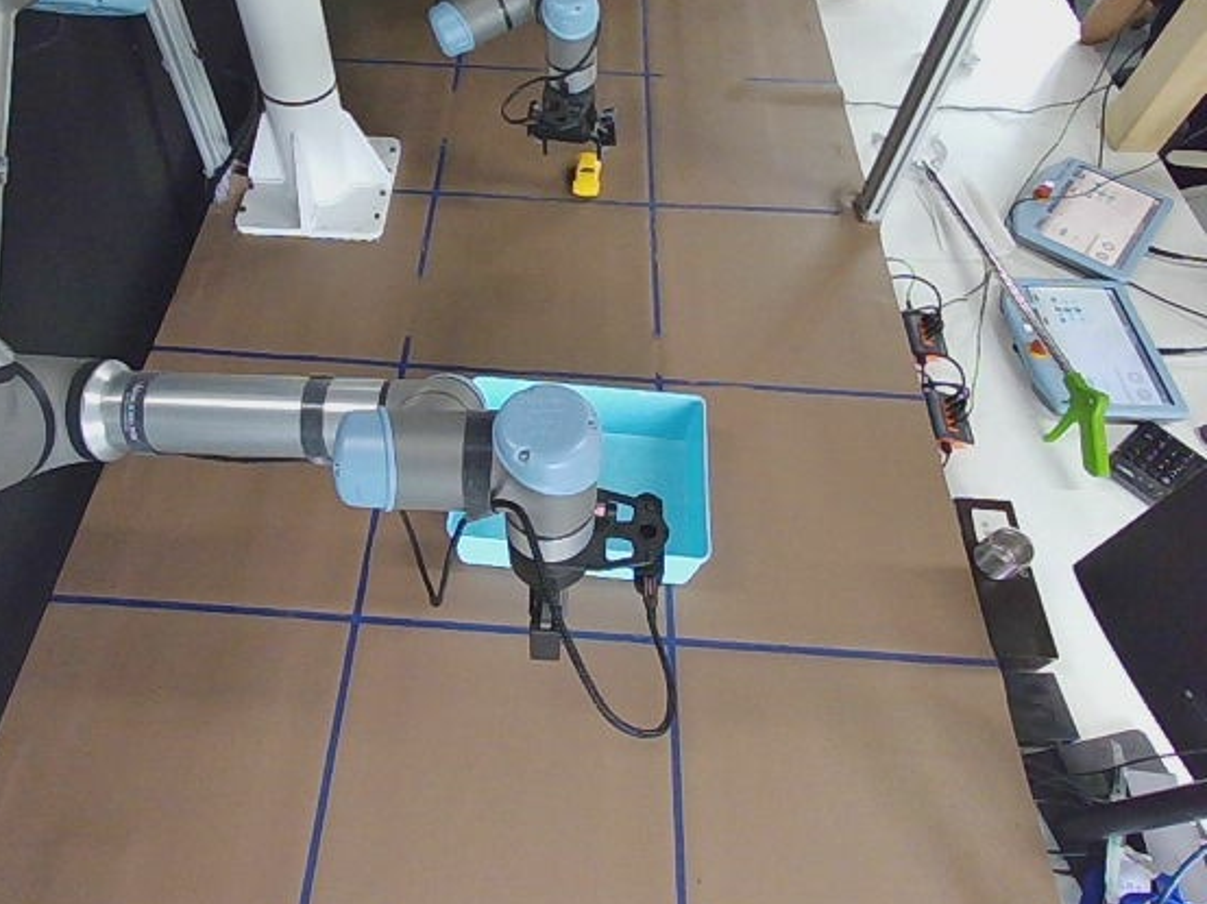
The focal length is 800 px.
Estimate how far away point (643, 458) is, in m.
1.154
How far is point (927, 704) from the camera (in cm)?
96.4
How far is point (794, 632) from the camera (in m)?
1.016
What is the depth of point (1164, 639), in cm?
88.3
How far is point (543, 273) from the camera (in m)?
1.368
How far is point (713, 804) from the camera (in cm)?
90.0
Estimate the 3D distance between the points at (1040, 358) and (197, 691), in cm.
138.6
